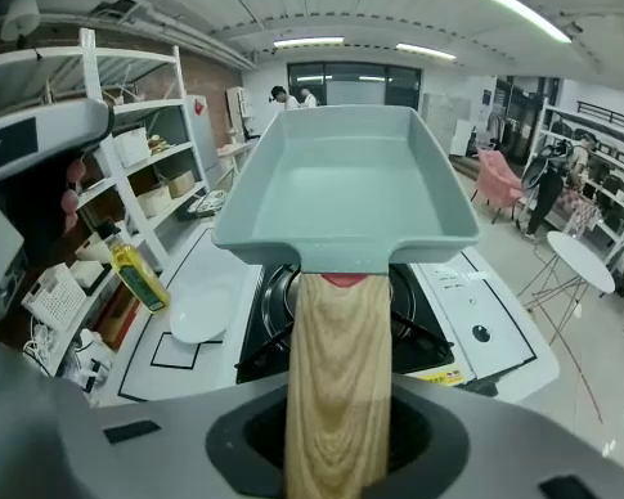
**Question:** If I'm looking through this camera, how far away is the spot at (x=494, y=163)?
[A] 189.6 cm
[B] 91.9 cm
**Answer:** [A]

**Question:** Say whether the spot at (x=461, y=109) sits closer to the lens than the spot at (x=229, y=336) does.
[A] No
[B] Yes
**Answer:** [A]

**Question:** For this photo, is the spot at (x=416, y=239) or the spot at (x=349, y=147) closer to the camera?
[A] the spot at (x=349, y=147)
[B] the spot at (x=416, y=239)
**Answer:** [B]

